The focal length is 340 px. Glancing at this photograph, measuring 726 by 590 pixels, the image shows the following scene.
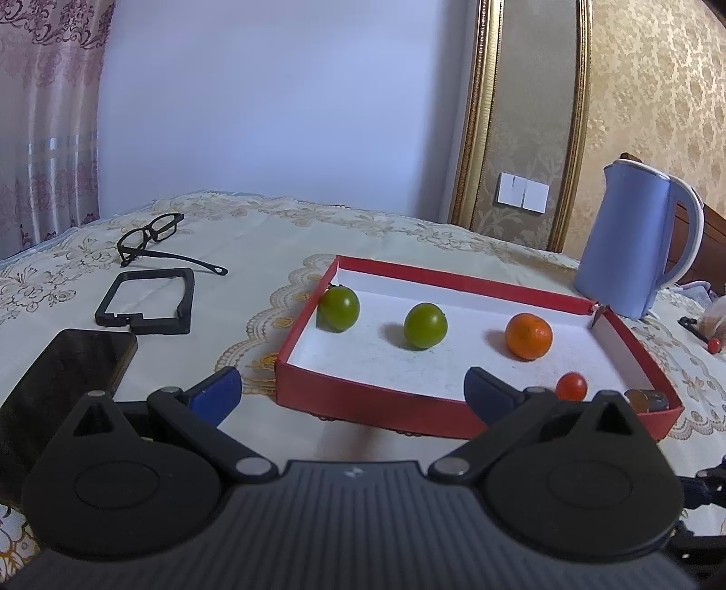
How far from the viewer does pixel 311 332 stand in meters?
0.264

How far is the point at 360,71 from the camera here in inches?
32.76

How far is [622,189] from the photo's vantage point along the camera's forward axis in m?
0.371

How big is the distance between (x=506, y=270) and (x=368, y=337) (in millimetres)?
317

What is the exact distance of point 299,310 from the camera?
0.303m

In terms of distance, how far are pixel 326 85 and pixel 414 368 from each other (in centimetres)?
88.9

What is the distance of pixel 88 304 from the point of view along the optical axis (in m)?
0.251

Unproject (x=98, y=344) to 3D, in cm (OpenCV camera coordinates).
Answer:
(-18.9, 4.3, 19.6)

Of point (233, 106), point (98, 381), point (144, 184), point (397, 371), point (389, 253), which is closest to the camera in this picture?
point (98, 381)

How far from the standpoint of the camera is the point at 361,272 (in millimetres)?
345

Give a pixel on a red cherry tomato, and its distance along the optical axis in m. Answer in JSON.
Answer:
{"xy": [571, 386], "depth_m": 0.196}

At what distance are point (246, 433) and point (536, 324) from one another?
240 mm

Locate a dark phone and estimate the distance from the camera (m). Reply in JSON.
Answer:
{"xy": [68, 372], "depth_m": 0.161}

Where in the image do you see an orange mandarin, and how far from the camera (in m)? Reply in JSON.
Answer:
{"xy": [529, 336], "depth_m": 0.256}

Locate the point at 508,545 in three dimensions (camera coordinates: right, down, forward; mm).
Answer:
(23, 39, 35)

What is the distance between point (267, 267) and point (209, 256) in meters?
0.080

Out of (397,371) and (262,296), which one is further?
(262,296)

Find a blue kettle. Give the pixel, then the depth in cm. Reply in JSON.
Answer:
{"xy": [635, 245], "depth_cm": 36.2}

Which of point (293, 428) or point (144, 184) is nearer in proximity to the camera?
point (293, 428)

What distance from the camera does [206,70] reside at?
0.808 meters

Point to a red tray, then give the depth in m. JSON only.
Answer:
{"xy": [363, 400], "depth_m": 0.177}

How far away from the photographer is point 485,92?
76.1 centimetres
